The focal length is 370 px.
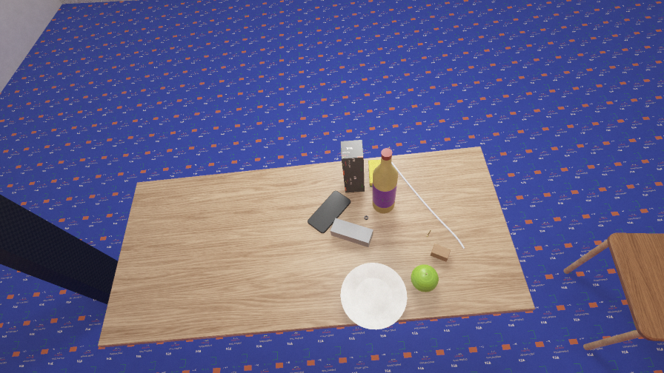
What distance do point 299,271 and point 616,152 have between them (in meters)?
2.283

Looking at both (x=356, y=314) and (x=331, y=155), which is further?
(x=331, y=155)

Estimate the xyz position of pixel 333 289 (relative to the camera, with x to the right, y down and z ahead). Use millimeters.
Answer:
(6, 317, 1140)

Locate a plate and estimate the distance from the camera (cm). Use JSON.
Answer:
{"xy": [373, 296], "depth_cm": 111.4}

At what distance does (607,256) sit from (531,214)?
1.390 feet

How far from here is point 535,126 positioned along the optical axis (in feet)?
8.187

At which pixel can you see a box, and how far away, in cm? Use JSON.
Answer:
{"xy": [353, 166], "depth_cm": 116.3}

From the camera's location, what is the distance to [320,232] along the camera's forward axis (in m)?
1.238

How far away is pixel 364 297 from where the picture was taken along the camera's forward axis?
1.116 metres

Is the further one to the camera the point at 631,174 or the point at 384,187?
the point at 631,174

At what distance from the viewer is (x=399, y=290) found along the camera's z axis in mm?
1106

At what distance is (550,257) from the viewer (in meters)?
2.040

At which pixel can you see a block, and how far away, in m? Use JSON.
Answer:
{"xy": [352, 232], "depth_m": 1.188}

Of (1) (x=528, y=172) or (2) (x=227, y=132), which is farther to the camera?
(2) (x=227, y=132)

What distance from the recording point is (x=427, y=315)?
1.077 m

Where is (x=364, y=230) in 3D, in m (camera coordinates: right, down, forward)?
(0.104, 0.142, 1.189)

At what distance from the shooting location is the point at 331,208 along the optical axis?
4.178ft

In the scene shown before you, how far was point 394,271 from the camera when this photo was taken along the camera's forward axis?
1130mm

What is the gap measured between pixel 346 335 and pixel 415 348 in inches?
13.94

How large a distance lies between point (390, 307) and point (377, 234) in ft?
0.773
